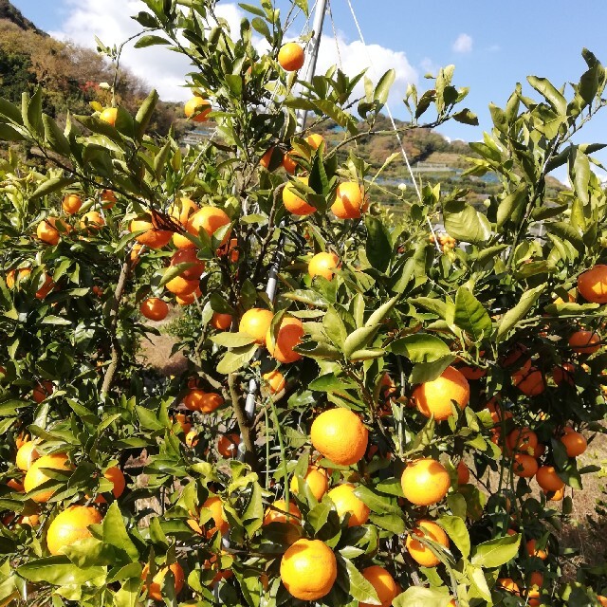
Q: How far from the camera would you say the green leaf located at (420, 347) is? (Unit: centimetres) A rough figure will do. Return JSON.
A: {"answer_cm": 74}
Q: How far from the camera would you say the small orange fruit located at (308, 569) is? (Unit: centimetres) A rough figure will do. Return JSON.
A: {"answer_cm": 74}
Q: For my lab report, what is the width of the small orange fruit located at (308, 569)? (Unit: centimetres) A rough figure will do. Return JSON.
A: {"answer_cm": 7}
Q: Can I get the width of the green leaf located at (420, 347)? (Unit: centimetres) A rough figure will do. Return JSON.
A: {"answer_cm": 3}
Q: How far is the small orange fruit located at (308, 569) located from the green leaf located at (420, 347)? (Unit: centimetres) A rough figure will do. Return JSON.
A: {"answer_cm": 30}
